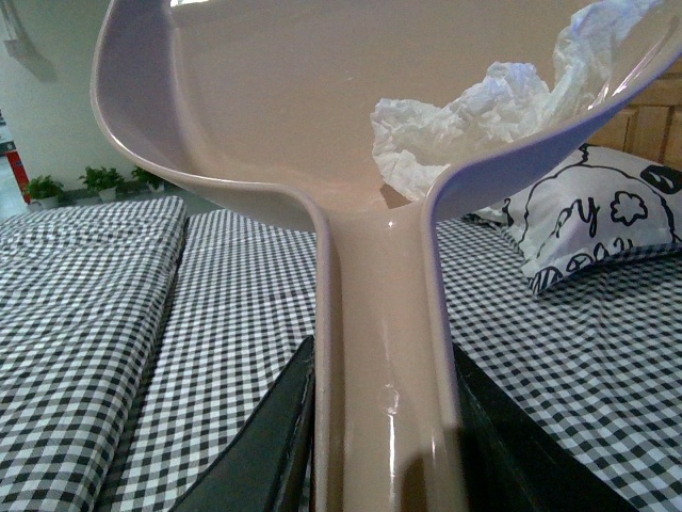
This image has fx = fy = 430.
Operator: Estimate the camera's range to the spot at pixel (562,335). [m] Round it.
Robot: It's about 0.61 m away.
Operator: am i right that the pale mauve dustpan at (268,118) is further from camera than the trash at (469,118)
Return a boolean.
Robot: True
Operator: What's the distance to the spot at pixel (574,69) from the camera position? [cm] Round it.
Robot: Around 13 cm.
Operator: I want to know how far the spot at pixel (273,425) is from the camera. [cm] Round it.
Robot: It's about 7 cm away.
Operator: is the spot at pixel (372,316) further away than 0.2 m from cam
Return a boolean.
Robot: False
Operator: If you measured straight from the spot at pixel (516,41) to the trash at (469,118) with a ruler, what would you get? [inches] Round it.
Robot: I get 2 in.
